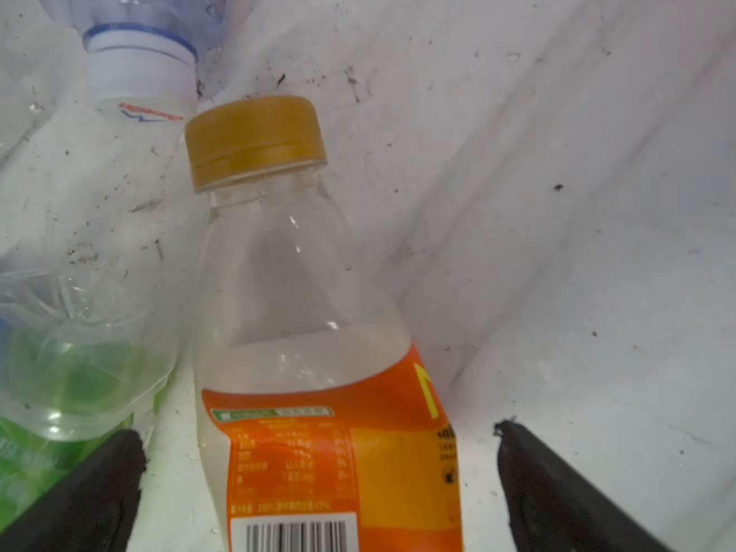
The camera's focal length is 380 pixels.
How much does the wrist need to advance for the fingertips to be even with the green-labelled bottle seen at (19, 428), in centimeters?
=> 0.6 centimeters
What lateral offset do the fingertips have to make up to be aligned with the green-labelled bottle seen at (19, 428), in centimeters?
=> left by 7.8 centimeters
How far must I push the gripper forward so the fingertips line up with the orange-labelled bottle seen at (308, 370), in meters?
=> 0.014 meters
